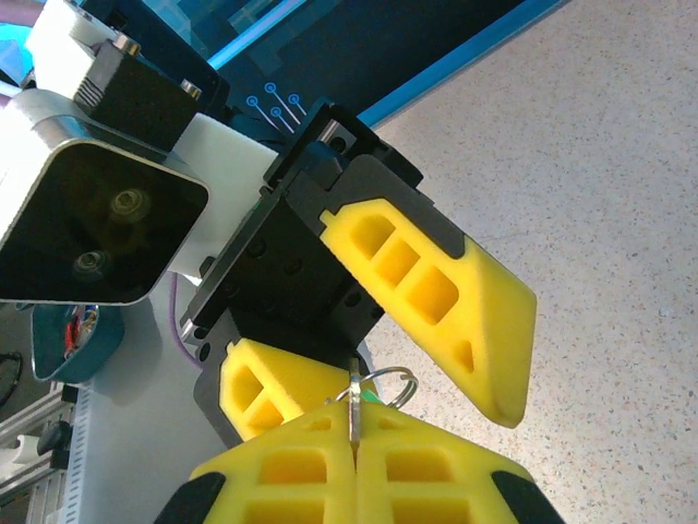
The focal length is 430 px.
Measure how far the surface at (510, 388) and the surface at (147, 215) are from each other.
3.8 in
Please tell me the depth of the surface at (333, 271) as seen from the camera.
6.1 in
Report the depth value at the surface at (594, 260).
17.2 in
